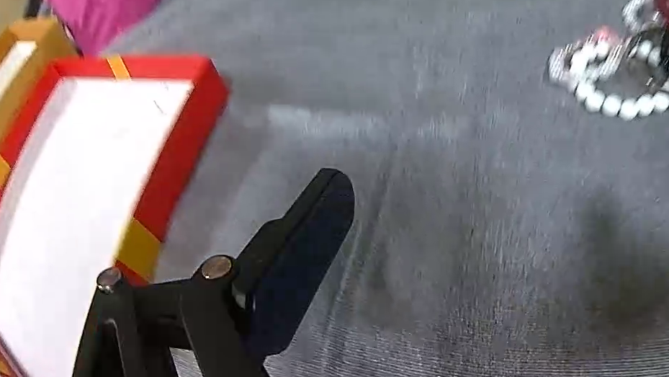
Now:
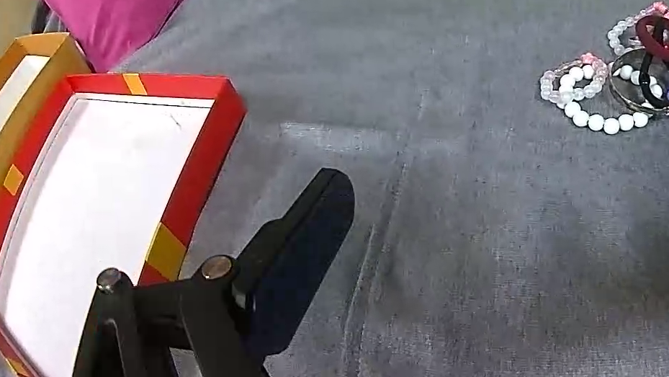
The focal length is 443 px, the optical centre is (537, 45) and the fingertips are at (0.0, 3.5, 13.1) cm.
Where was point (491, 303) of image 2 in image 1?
[492, 311]
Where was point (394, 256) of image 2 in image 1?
[385, 251]
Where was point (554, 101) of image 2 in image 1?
[564, 82]
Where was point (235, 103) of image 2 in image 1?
[217, 85]
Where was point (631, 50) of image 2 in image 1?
[649, 27]
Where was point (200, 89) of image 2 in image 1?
[183, 71]
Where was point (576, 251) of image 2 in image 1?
[588, 251]
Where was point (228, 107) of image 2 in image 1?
[210, 89]
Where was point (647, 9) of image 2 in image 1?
out of view
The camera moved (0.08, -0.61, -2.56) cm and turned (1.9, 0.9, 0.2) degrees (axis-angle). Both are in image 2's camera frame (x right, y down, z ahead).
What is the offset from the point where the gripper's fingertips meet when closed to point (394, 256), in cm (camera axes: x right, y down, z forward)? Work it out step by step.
In image 1: (385, 251)
Lens distortion: noticeable, but triangulation still works here
Without the rotation = (385, 251) rotated by (-1.9, -0.9, -0.2) degrees = (375, 271)
Disparity in x = 375 − 394 = -19 px
Pixels from centre = 375 − 537 = -162 px
Depth = (focal length × move right − pixels from centre × move ahead) ÷ disparity = (443 × 0.08 − (-162) × (-2.56)) ÷ (-19) = (35.44 − 414.72) ÷ (-19) = -379.28 ÷ (-19) = 20.0 cm
Right of the camera ≈ -7.3 cm
Down from the camera ≈ 10.8 cm
From the fingertips = (right, down, depth) − fingertips = (-7.3, 10.8, 20.0) − (0.0, 3.5, 13.1) = (-7.3, 7.3, 6.9) cm
Would closing now pinch that exact spot? no
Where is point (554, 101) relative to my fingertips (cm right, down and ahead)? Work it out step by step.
In image 1: (564, 82)
Lens distortion: small
Without the rotation = (564, 82) rotated by (-1.9, -0.9, -0.2) degrees = (557, 97)
Disparity in y = 97 − 101 = -4 px, too small to triangulate
Depth ≈ 27.6 cm
Right of the camera = (x − centre x) × depth ÷ focal length = (554 − 537) × 27.6 ÷ 443 = 1.1 cm
Down from the camera = (y − centre y) × depth ÷ focal length = (101 − 45) × 27.6 ÷ 443 = 3.5 cm
From the fingertips = (right, down, depth) − fingertips = (1.1, 3.5, 27.6) − (0.0, 3.5, 13.1) = (1.1, 0.0, 14.5) cm
Would closing now pinch that exact spot? no
